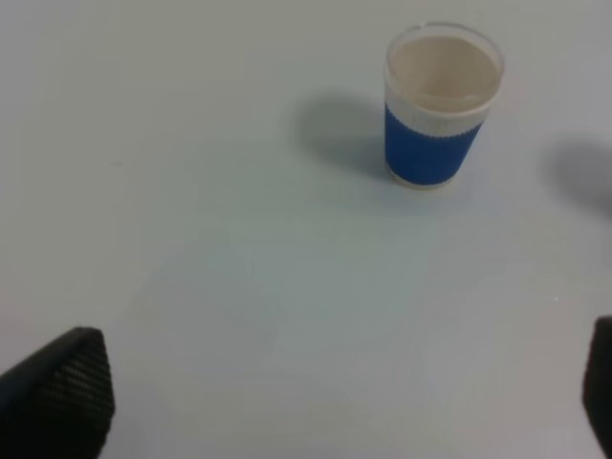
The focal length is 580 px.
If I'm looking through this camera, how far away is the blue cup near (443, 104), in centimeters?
~32.9 cm
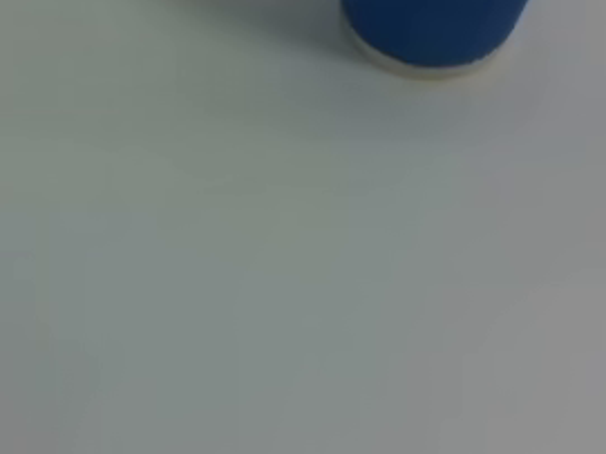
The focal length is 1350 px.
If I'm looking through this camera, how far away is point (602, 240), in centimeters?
~39.4 cm
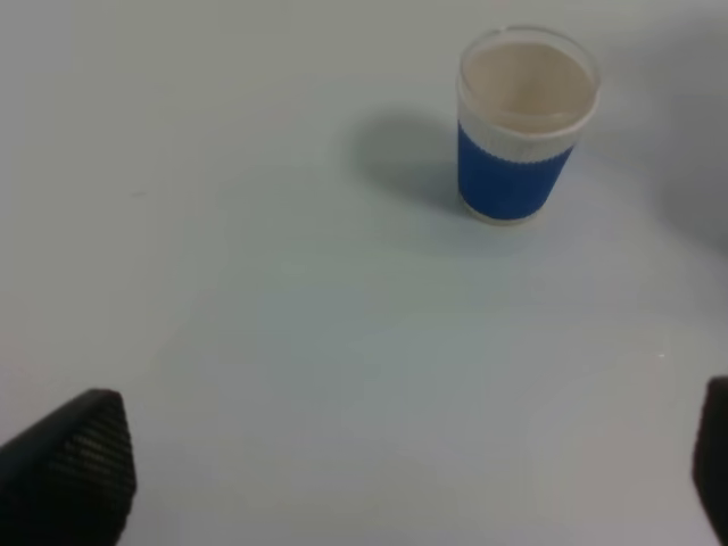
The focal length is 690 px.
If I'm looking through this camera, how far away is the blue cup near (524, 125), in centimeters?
~33.0 cm
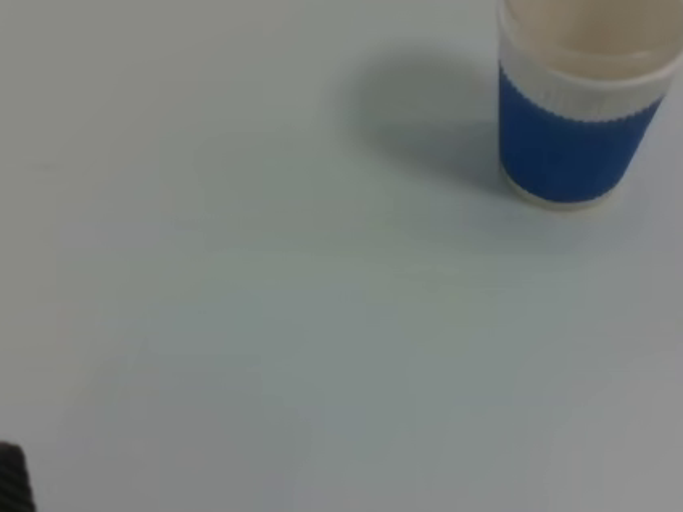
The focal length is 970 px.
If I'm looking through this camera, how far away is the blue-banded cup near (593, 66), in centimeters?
~32.8 cm
